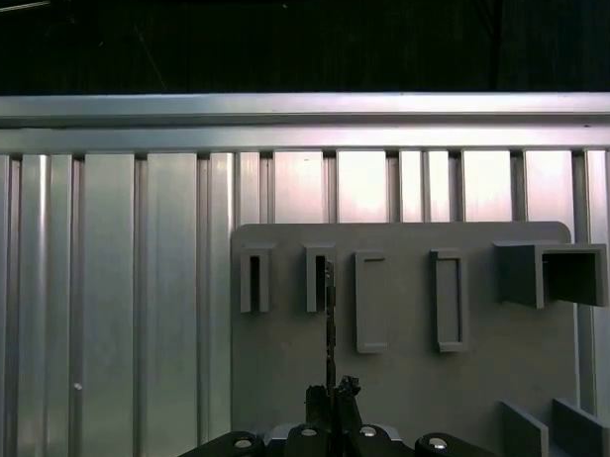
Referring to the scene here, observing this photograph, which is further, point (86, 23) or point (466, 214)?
point (86, 23)

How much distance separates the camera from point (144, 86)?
43.56 inches

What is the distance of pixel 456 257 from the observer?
8.93 inches

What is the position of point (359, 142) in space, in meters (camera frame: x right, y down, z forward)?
(0.034, -0.053, 0.246)

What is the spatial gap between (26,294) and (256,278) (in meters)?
0.147

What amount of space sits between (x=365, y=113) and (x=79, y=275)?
0.671 feet

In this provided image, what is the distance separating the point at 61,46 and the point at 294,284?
4.054 ft

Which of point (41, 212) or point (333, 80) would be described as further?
point (333, 80)

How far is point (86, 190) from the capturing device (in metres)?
0.242

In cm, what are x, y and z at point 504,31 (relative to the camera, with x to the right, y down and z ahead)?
(58.1, -57.6, 114.7)

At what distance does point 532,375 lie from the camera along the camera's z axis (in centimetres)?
23.4

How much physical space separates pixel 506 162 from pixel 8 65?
135.3cm

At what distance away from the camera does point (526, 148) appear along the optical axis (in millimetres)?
250

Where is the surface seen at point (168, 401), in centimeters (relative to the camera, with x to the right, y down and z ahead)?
(-8.3, 10.6, 23.6)

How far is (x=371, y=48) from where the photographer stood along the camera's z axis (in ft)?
3.699

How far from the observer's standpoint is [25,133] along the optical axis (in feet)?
0.798

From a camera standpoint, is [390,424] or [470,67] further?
[470,67]

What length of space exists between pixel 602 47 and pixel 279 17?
94.7 centimetres

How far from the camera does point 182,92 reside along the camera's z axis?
110.9 centimetres

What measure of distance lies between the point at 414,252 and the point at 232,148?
0.129m

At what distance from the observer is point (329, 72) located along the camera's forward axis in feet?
3.668
